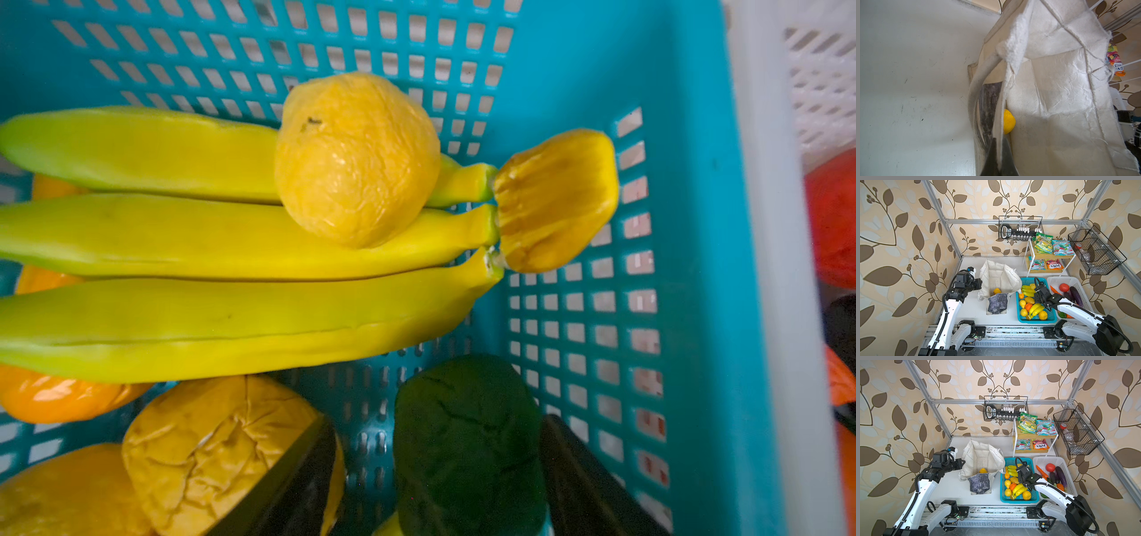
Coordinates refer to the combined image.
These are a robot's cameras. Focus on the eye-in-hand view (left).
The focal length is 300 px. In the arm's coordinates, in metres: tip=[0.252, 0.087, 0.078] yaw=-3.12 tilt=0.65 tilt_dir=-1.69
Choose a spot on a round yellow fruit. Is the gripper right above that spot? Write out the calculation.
Round yellow fruit: pixel (357, 157)
Where the gripper would land: (435, 431)
Error right in the image ≈ -0.024 m
Error up in the image ≈ 0.075 m
Image right, in the arm's axes = (cos(yaw), sin(yaw)) = (cos(-3.12), sin(-3.12)) = (-1.000, -0.022)
Image up, in the arm's axes = (-sin(yaw), cos(yaw)) = (0.022, -1.000)
Move = error right · image right + error up · image up = -0.024 · (-1.000, -0.022) + 0.075 · (0.022, -1.000) = (0.026, -0.074) m
Goal = tip + move = (0.252, 0.087) + (0.026, -0.074) = (0.278, 0.013) m
Length of the move = √(0.026² + (-0.074)²) = 0.078 m
Lined up (within 0.02 m)? 0.078 ≥ 0.02, so no
